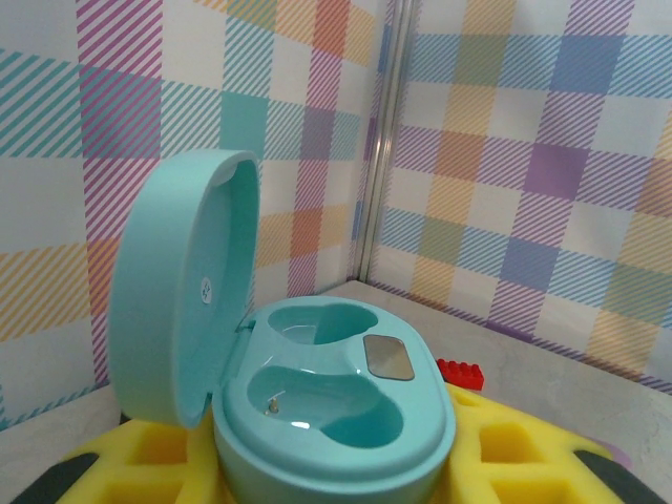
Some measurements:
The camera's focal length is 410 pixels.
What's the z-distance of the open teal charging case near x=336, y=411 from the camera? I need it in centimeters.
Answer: 7.0 centimeters
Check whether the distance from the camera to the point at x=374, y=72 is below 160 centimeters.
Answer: yes
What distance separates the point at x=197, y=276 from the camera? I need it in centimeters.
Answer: 7.8 centimeters
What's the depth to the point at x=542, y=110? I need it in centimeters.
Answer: 72.2 centimeters
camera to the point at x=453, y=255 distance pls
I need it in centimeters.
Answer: 85.8 centimeters
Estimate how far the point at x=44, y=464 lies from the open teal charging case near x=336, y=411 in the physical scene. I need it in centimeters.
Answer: 41.8 centimeters
